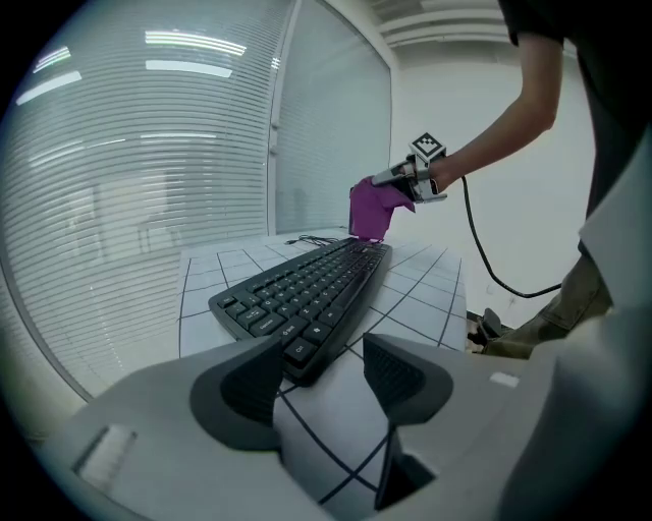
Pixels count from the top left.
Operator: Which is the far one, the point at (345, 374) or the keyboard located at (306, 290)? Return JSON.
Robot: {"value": "keyboard located at (306, 290)"}
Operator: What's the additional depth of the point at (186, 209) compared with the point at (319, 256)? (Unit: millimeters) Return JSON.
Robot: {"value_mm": 76}
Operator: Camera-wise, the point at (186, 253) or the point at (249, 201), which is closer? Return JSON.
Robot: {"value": "point at (186, 253)"}
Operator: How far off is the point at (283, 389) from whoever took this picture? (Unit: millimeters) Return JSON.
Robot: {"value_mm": 89}
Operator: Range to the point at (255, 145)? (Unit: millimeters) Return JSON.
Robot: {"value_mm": 457}
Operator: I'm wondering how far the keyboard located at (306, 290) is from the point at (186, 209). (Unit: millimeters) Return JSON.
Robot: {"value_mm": 495}
